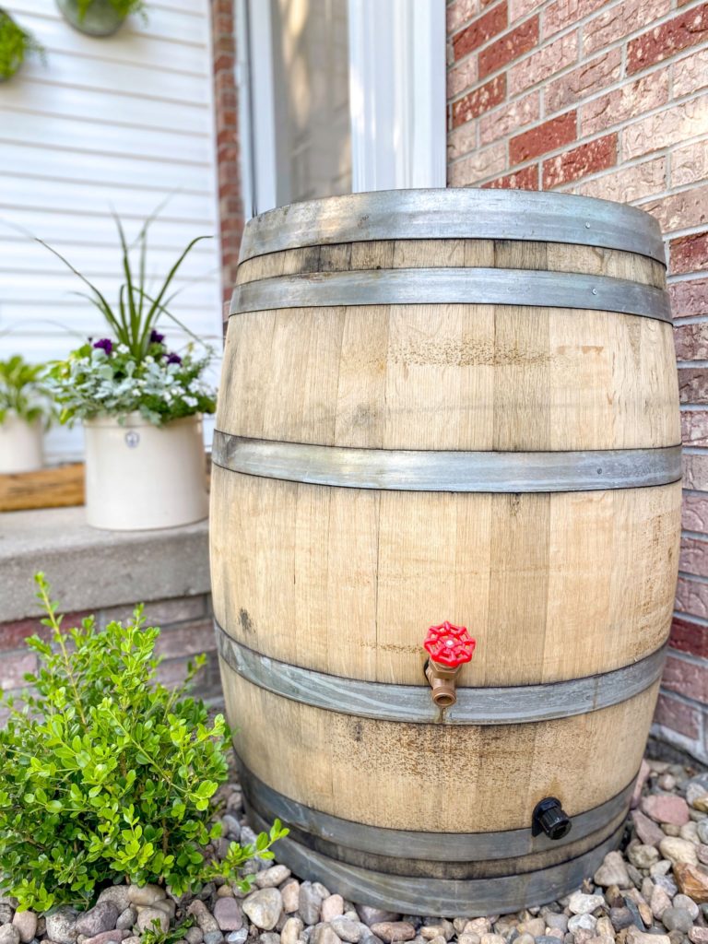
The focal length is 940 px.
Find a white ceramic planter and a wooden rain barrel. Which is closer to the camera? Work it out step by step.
White ceramic planter: at (145, 473), depth ≈ 182.5 cm
Wooden rain barrel: at (438, 513), depth ≈ 114.2 cm
Depths: 114.2 < 182.5
Answer: wooden rain barrel
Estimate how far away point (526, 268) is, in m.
1.15
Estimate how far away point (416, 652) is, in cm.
117.1
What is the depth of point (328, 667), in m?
1.21
